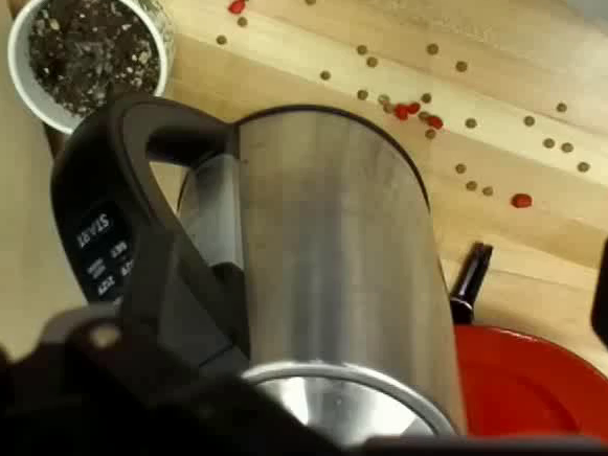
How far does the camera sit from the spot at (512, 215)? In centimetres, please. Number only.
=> 48.7
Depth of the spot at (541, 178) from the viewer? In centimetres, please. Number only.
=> 47.5
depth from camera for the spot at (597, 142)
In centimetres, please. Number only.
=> 46.5
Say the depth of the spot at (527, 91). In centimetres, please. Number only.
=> 44.9
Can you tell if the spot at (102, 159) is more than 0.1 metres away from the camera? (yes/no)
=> Yes.
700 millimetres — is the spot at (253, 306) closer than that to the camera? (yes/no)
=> Yes.
